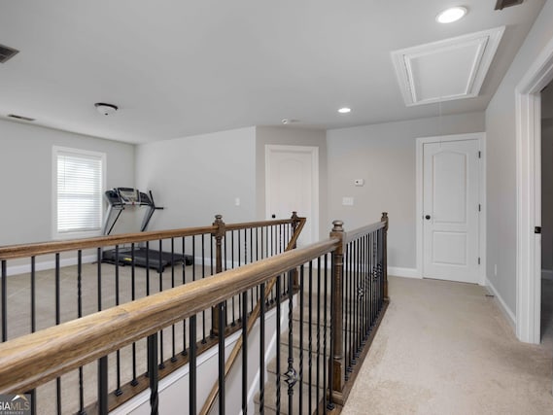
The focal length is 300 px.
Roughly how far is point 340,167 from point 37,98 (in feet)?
13.8

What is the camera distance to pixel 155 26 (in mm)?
2164

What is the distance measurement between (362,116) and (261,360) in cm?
395

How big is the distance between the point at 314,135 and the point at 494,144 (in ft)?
8.26

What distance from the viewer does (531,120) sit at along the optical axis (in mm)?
2315

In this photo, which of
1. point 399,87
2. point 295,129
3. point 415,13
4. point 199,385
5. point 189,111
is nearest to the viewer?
point 415,13

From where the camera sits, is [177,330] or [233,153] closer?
[177,330]

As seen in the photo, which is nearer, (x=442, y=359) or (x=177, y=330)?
(x=442, y=359)

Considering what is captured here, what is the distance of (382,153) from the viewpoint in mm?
4653

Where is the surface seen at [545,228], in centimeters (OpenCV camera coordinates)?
(400, 32, 438)

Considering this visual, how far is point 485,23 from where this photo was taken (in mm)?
2113

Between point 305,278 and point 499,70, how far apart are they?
3.25 metres

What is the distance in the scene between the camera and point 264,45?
2.40m

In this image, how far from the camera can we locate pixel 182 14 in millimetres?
2017

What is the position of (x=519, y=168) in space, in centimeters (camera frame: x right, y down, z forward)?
(198, -32, 240)

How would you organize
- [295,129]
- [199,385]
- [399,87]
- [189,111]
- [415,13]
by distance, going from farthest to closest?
[295,129] → [189,111] → [399,87] → [199,385] → [415,13]

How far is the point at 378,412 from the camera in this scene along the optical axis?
163 cm

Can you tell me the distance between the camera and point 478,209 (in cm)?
406

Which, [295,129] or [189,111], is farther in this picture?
[295,129]

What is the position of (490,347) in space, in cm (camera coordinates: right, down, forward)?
(167, 109, 231)

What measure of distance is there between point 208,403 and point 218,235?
1294 millimetres

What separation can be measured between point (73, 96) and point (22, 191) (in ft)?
7.60

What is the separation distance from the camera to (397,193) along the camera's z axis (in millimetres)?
4561
